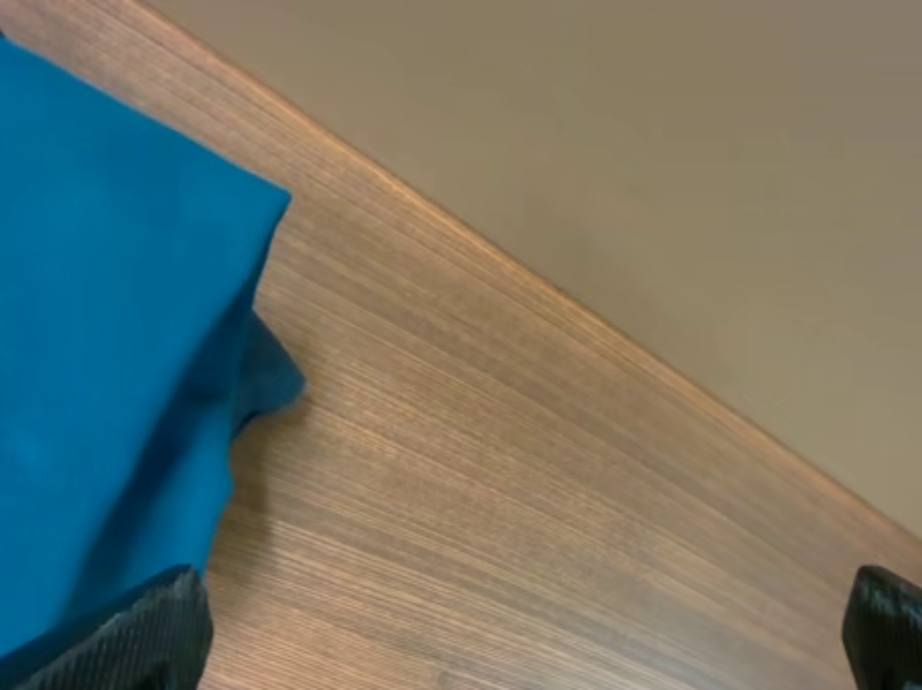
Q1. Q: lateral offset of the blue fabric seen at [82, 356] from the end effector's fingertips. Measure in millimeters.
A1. left by 147 millimeters

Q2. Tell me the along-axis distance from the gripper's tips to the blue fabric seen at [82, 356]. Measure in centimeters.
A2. 12.2 centimeters

